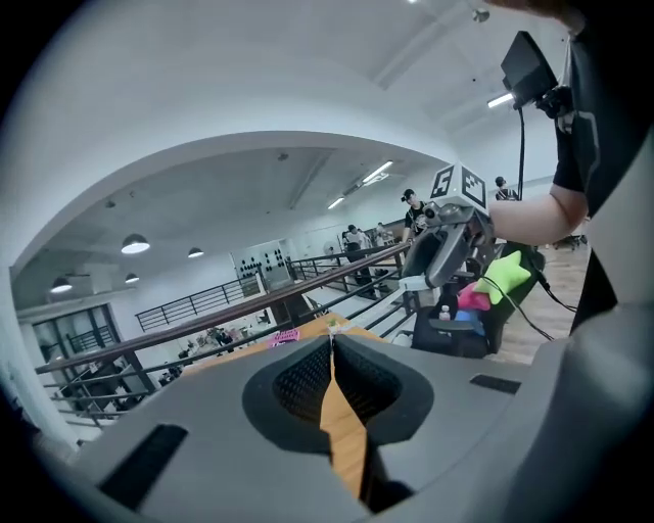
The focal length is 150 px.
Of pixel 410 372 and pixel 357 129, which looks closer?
pixel 410 372

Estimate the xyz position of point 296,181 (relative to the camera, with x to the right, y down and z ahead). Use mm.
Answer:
(-949, -2398, 4342)

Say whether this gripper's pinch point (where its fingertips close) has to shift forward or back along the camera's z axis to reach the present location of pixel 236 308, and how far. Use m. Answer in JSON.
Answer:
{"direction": "forward", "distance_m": 0.742}

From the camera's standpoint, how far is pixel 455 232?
17.9cm

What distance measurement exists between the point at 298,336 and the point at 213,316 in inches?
21.76

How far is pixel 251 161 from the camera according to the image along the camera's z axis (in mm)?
2803

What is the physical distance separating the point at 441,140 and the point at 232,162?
4248 mm

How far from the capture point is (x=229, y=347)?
0.812m

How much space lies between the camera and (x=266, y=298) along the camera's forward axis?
3.064 ft

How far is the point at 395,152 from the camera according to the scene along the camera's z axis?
166.8cm

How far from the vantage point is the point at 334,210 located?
6.541 meters

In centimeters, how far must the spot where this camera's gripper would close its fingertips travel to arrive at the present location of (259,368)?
6.4

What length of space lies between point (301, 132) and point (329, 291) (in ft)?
11.019

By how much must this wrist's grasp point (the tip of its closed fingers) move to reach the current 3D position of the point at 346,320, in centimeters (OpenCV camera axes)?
(10.0, 29.2, 74.0)

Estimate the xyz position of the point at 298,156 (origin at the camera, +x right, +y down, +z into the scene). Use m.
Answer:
(-0.690, -2.447, 3.220)

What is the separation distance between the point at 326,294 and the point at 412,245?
3.777 metres

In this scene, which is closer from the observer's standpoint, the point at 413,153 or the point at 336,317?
the point at 336,317

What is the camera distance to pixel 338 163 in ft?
12.872

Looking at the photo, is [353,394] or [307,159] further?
[307,159]

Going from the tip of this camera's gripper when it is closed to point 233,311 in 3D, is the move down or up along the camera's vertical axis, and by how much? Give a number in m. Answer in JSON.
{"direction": "down", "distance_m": 0.260}

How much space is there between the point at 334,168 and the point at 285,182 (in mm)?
1490

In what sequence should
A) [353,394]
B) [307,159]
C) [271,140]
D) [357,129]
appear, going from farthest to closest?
[307,159] > [357,129] > [271,140] > [353,394]

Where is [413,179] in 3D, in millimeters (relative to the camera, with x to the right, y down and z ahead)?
(2829, -2697, 4418)

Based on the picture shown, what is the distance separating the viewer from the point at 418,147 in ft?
5.682

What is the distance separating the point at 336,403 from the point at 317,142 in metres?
1.703

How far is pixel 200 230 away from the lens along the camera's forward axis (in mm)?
4461

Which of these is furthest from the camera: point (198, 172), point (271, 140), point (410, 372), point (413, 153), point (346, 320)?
point (198, 172)
